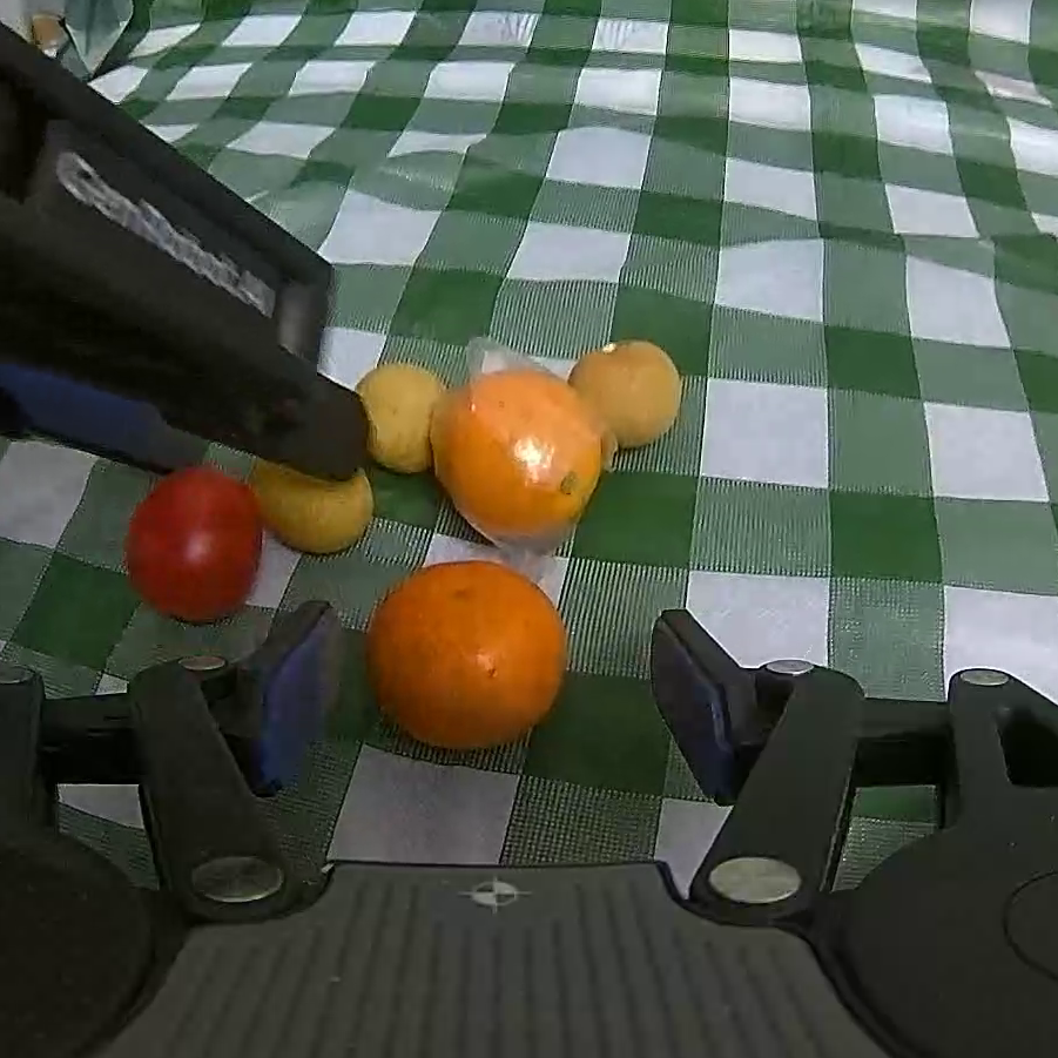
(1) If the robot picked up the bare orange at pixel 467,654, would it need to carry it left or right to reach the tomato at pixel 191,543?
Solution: Left
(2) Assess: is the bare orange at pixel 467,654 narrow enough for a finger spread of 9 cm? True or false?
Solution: True
